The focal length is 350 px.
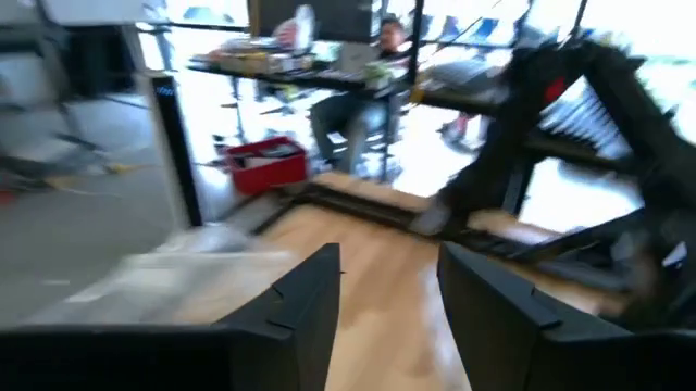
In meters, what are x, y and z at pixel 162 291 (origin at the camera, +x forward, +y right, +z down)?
(0.411, -0.222, 0.109)

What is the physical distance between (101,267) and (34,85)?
288.3 cm

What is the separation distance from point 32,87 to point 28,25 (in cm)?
143.1

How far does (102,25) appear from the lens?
3814 mm

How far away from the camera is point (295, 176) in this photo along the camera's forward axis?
254.9cm

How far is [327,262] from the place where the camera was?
0.290ft

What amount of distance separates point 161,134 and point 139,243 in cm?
70.5

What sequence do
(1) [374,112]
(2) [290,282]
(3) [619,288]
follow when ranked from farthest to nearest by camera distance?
(1) [374,112] > (3) [619,288] > (2) [290,282]

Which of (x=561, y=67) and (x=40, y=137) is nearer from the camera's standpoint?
(x=561, y=67)

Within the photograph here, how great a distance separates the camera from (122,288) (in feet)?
1.339

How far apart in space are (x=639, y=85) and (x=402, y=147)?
296.5cm

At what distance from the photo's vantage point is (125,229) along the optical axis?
6.759 feet

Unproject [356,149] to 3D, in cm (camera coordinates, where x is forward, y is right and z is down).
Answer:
(250.0, 3.5, -35.2)

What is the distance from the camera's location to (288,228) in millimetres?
759

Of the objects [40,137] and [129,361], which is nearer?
[129,361]

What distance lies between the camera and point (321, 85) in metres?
2.115

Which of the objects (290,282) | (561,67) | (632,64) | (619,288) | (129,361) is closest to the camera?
(129,361)

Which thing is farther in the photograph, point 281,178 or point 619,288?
point 281,178

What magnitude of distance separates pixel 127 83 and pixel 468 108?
14.502ft

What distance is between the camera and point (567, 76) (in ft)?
1.304

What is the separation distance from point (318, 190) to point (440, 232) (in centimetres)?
31.9

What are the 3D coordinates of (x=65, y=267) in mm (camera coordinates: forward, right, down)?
(1760, -1444, 349)

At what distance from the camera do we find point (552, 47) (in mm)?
406
